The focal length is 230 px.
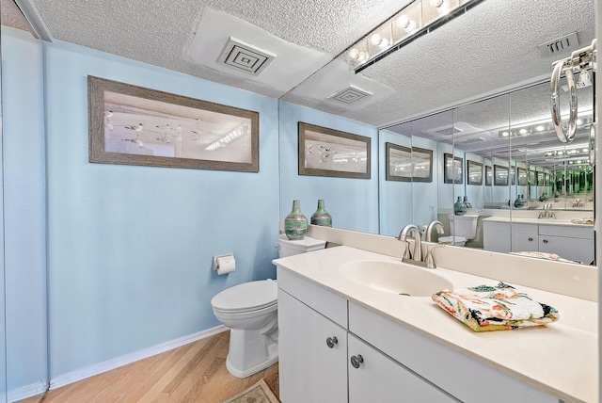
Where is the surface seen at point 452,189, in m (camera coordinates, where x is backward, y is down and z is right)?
(-1.08, -0.06, 0.72)

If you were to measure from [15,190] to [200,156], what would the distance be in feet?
3.30

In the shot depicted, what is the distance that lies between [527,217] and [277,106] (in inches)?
78.3

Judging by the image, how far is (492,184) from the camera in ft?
3.15

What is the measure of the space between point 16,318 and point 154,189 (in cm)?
97

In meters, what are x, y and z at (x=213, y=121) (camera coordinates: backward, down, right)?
(-1.87, -0.66, -0.72)

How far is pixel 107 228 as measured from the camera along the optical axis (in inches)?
59.3

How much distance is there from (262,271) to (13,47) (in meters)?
2.12

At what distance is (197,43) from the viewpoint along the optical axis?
1437 millimetres

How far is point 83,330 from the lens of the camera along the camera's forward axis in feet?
4.70

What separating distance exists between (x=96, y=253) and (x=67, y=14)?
1356mm

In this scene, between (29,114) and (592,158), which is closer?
(592,158)

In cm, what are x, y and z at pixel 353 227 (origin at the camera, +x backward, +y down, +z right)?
(-157, 18, 36)

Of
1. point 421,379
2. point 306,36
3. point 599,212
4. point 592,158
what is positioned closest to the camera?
point 599,212

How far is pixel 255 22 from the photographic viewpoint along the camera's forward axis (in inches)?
50.1

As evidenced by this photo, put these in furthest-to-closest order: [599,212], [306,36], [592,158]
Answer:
1. [306,36]
2. [592,158]
3. [599,212]

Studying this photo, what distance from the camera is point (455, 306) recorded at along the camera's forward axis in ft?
2.01

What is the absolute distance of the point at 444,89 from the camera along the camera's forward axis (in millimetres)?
1093

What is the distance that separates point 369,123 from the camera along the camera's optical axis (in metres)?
1.52

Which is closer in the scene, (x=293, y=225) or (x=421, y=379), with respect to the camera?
(x=421, y=379)

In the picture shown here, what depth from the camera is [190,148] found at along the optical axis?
177cm

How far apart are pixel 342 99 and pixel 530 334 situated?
1.63m

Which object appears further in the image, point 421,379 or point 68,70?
point 68,70
